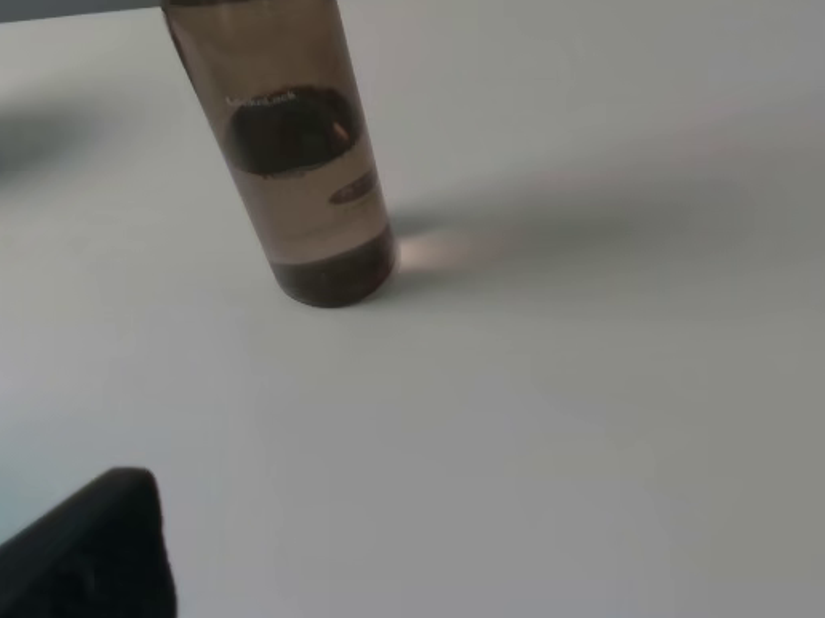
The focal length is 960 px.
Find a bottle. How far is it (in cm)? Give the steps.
Location: (250, 0)
Edge pixels: (202, 101), (347, 50)
Size in the image = sqrt((347 - 202)**2 + (101 - 50)**2) = 154 px
True size ~ 6.1 cm
Distance = focal length * true size / size in the image = 960 * 6.1 / 154 = 38.0 cm
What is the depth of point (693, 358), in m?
0.44
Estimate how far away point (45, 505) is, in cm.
41.8
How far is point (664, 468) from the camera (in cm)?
40.6
